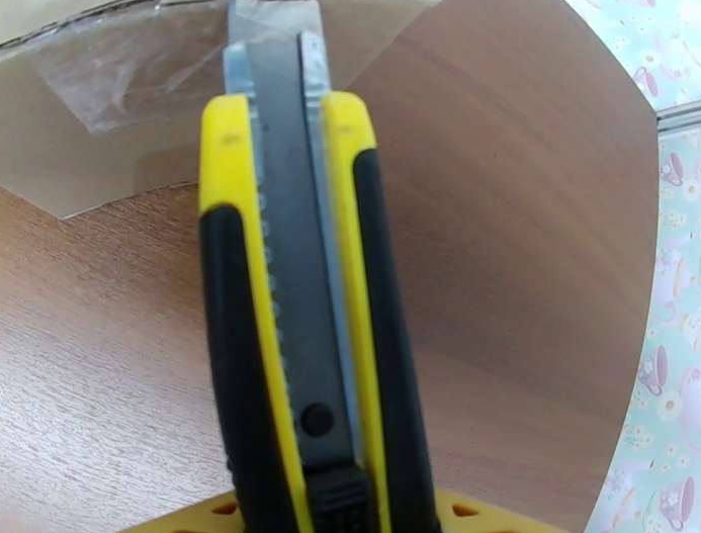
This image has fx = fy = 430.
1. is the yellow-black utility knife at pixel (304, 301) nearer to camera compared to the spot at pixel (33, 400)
yes
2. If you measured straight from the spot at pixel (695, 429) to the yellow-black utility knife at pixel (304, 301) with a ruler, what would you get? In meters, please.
0.554 meters
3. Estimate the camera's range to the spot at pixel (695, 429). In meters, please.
Around 0.351 meters.
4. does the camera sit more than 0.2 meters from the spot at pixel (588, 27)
yes
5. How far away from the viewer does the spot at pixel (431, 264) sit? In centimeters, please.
Looks like 27.7 centimeters.
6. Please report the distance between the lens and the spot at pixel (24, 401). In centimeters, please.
That's 16.6 centimeters.
